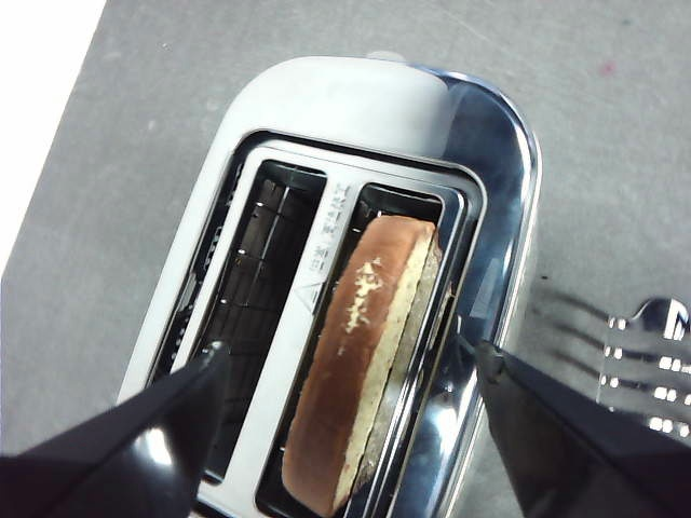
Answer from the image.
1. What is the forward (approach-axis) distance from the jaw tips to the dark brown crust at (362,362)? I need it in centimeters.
1.0 cm
